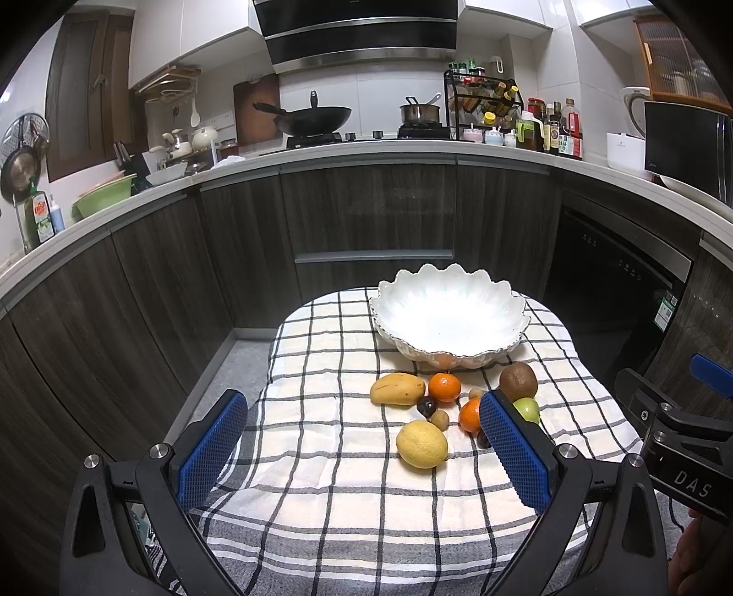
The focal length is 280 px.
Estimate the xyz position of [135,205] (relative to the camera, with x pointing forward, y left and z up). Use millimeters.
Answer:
(603, 693, 322)

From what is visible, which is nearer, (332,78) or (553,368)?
(553,368)

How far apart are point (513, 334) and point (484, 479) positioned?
0.862 feet

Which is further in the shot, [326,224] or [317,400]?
[326,224]

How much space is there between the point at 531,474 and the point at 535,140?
4.215ft

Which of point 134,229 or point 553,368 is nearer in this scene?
point 553,368

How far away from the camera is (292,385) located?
17.01 inches

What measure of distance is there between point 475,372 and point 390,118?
4.317ft

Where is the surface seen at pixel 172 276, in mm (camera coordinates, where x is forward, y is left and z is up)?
(833, 682, 124)

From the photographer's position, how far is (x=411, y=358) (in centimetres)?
42.3

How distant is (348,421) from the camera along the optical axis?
0.368 meters

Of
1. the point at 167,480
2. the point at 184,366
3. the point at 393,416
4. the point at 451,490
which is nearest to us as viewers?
the point at 167,480

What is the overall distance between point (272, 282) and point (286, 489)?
3.069 ft

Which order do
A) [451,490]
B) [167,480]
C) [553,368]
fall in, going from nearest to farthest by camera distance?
[167,480] → [451,490] → [553,368]

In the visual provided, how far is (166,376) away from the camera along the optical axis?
78.9cm

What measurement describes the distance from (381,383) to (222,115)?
1651 mm

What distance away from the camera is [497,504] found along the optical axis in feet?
0.785

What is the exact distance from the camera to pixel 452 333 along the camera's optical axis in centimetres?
50.2

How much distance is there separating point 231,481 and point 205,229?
101.6 cm

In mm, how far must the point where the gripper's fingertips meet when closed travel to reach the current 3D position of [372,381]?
309

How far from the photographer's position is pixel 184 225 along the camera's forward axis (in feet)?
2.878

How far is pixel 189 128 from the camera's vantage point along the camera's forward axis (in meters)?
1.130

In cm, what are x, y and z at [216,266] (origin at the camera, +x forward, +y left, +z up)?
(108.5, 63.0, 19.0)

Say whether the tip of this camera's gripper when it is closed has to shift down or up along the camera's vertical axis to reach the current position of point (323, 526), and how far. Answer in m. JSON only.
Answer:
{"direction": "down", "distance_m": 0.200}

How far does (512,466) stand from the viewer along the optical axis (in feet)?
0.243

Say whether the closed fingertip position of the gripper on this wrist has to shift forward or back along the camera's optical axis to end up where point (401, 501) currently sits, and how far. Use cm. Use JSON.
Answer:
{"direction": "forward", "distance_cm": 13.2}

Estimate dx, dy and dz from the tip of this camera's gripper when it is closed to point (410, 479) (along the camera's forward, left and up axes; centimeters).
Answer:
(15.5, -5.6, -16.3)
